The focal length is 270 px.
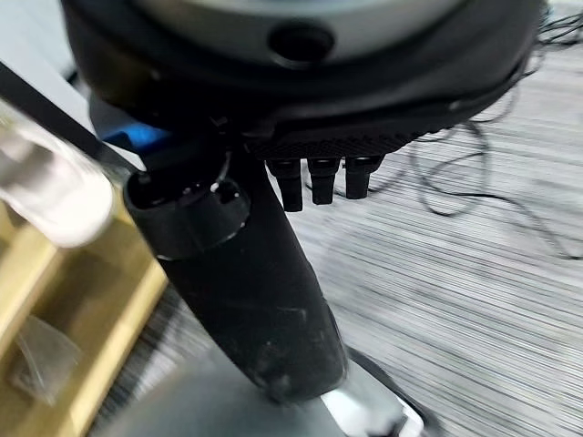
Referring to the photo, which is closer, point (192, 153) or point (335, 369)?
point (192, 153)

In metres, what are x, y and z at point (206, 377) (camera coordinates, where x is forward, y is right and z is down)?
(0.115, -0.035, 0.062)

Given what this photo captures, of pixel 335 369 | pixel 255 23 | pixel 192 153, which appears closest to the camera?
pixel 255 23

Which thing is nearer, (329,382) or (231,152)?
(231,152)

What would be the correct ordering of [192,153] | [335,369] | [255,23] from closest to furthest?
1. [255,23]
2. [192,153]
3. [335,369]

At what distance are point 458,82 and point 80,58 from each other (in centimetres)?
6.6

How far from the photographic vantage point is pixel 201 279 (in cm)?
7.1

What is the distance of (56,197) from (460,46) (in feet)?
1.339

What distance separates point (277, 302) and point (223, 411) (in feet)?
0.195

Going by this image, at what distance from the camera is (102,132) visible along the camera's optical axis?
0.202 ft

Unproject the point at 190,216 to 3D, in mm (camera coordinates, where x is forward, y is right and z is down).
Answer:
(62, -22, -3)

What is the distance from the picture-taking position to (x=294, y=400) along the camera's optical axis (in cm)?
10.3

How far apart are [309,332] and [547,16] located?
93.7 centimetres

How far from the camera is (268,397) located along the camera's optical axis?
112 millimetres

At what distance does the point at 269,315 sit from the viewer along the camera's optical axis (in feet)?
0.263

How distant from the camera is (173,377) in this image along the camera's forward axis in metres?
0.119

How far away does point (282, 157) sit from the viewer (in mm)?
69

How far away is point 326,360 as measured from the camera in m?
0.100

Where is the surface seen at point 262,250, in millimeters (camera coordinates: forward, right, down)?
(74, -7, 6)

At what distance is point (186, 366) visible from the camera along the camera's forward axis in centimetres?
12.5

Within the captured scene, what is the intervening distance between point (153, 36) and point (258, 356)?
0.272 ft

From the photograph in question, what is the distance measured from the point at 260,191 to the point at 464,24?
0.050 meters

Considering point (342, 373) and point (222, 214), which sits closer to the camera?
point (222, 214)
